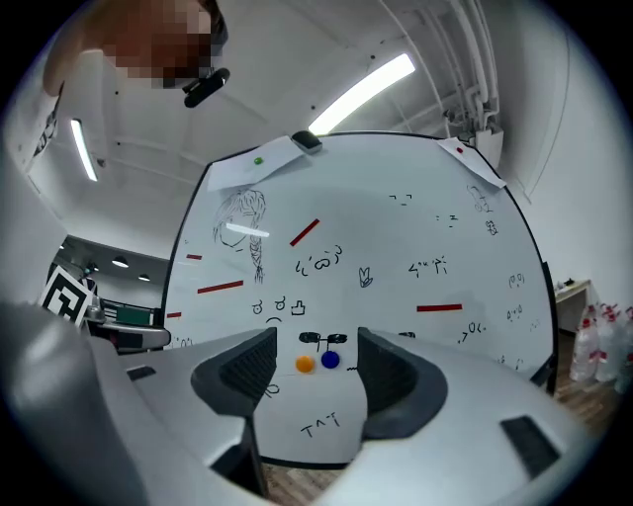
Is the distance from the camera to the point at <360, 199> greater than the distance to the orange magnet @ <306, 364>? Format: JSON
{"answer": true}
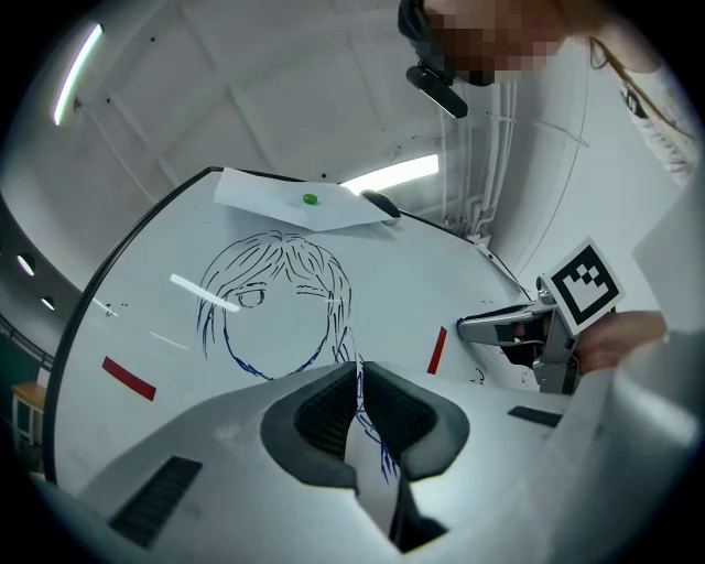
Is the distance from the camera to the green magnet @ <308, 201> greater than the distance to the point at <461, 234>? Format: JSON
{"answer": false}
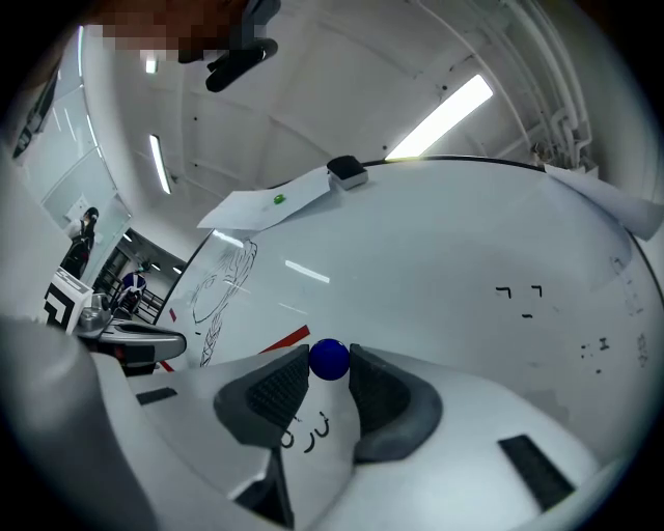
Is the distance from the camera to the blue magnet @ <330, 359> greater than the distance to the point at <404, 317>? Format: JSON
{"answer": false}
